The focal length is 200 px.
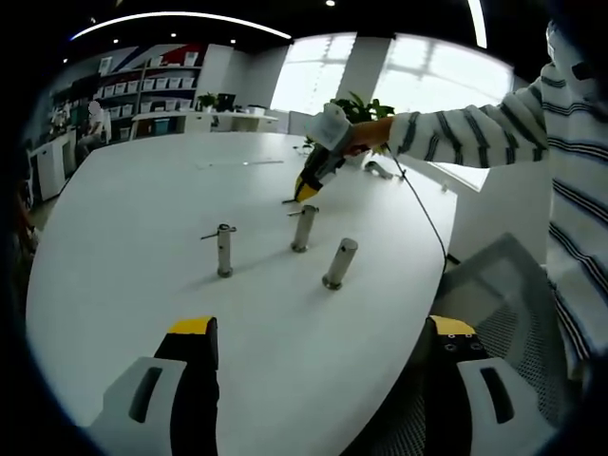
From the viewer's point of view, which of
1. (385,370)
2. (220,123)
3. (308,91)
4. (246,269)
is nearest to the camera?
(385,370)

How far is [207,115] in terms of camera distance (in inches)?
84.20

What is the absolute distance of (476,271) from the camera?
0.273 m

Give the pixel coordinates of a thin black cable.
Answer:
[426,213]

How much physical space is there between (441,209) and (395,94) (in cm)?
220.7

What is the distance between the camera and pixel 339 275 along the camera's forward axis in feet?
0.762

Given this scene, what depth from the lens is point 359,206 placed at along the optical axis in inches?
19.43

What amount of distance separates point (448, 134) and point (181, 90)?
5413 mm

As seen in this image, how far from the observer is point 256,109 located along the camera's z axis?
125.28 inches

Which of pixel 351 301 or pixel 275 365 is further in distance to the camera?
pixel 351 301

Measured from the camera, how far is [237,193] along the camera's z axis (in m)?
0.381

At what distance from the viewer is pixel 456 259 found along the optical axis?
6.751 ft

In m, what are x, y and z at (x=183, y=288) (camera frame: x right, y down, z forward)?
(-0.144, 0.060, 0.176)

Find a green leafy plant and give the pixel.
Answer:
(358,103)

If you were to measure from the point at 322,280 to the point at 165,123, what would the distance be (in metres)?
5.110

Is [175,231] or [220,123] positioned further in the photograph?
[220,123]

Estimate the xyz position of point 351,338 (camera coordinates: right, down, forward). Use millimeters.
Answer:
(35, 112, 188)

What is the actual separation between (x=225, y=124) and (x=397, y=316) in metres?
4.847

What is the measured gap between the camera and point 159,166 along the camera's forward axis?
1.306ft
